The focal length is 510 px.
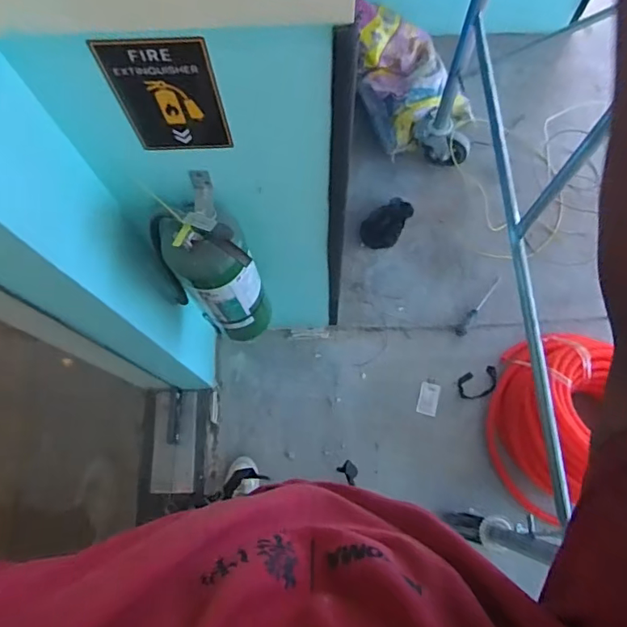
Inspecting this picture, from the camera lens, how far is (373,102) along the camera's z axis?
162.7 centimetres

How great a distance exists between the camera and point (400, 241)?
1619 mm

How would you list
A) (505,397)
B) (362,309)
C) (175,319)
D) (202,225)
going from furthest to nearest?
(362,309) → (505,397) → (175,319) → (202,225)

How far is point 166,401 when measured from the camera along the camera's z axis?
146.5 cm

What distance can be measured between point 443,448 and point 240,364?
2.072ft

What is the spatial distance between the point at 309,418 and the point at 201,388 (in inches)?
12.92

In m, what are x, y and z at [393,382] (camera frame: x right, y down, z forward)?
(0.235, 0.204, 1.493)

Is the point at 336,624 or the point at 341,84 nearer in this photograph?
the point at 336,624

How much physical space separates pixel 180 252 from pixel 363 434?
2.819 ft

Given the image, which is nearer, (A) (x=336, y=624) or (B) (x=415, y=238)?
(A) (x=336, y=624)

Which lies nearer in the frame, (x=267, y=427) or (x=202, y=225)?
(x=202, y=225)

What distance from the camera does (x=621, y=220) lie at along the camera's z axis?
0.240 meters

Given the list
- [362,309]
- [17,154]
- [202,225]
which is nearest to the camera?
[17,154]

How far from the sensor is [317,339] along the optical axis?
1.533 m

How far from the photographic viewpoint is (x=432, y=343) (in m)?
1.513

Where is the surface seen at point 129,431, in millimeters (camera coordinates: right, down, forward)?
(-526, 339, 1448)

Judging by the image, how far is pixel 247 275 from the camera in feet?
2.990

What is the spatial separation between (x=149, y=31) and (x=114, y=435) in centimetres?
118.6

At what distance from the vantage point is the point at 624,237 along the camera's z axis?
0.244 metres

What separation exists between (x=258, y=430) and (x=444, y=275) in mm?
734

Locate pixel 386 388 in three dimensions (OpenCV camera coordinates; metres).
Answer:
(0.215, 0.220, 1.491)

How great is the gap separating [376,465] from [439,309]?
0.501 metres

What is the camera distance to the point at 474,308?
1536mm
